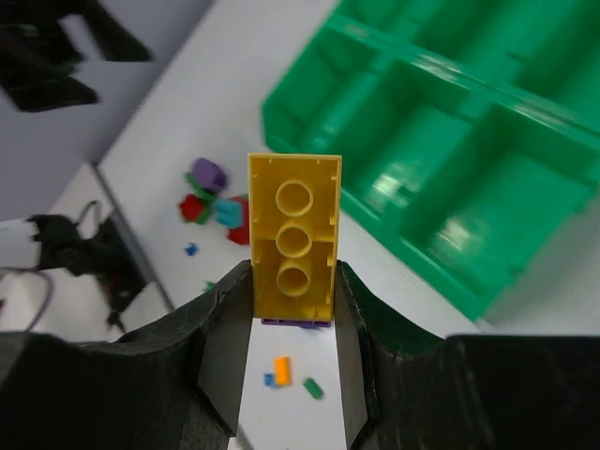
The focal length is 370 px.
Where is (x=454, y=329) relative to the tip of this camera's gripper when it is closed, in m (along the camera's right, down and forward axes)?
(0.157, 0.091, 0.229)

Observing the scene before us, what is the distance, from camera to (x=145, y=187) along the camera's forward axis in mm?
706

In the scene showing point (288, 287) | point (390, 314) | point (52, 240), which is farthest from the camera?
point (52, 240)

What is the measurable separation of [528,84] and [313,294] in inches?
13.85

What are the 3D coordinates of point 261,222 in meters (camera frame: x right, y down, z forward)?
(-0.016, 0.000, 0.131)

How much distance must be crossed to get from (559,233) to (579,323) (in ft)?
0.276

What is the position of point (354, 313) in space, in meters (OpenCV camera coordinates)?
(0.012, 0.022, 0.090)

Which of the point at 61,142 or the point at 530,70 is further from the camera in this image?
the point at 61,142

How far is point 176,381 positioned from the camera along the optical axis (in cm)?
6.2

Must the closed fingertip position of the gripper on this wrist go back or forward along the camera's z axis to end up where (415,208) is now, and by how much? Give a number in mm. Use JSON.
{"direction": "forward", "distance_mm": 219}

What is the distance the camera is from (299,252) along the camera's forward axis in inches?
5.14

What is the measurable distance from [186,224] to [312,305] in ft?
1.720

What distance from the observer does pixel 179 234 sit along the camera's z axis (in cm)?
62.2

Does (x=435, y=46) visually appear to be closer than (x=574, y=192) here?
No

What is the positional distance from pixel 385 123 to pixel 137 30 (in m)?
0.583

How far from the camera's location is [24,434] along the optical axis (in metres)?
0.034

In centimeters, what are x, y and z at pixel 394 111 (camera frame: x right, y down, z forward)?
(10.8, -13.9, 45.6)

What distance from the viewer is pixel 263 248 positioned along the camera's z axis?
134 mm

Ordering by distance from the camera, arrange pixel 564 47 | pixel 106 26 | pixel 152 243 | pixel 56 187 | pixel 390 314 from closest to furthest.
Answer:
pixel 390 314 → pixel 564 47 → pixel 106 26 → pixel 152 243 → pixel 56 187

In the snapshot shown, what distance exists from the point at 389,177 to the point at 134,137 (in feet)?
1.887

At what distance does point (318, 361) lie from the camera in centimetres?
44.2

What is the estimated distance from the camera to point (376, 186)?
46.2 centimetres

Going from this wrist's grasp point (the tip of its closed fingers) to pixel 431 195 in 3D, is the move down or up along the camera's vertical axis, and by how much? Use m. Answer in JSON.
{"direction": "up", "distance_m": 0.047}

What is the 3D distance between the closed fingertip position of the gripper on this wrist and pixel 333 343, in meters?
0.317

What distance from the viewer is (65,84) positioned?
0.336m

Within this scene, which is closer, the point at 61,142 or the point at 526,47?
the point at 526,47

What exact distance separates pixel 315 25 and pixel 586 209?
464mm
